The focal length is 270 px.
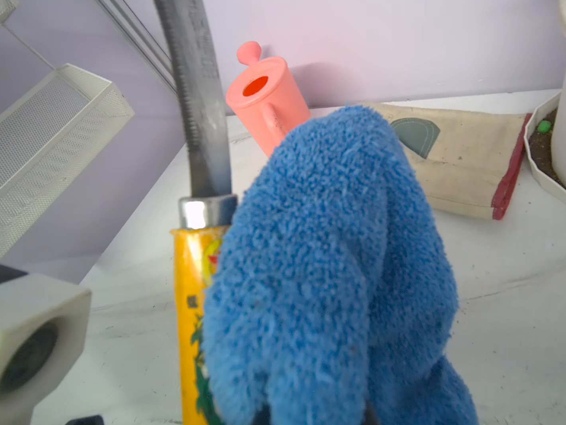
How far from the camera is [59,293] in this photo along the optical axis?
95 millimetres

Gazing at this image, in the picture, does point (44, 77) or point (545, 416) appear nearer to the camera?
point (545, 416)

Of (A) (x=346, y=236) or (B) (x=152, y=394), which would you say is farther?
(B) (x=152, y=394)

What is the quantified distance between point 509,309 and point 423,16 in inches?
12.17

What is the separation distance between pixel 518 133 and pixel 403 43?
7.05 inches

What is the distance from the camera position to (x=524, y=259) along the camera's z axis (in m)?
0.204

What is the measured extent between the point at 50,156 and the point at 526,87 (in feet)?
2.056

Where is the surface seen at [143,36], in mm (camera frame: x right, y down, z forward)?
(-285, -341, 571)

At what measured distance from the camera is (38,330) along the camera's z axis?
0.091 metres

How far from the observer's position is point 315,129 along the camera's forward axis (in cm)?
7.5

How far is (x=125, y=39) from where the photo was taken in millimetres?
566

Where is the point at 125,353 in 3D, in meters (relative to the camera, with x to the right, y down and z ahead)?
(-0.201, 0.171, 0.381)

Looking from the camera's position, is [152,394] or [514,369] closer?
[514,369]

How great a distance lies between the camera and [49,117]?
475 mm

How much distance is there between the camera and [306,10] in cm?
36.6

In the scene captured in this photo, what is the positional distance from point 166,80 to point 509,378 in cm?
73.5

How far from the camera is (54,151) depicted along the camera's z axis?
1.305 feet
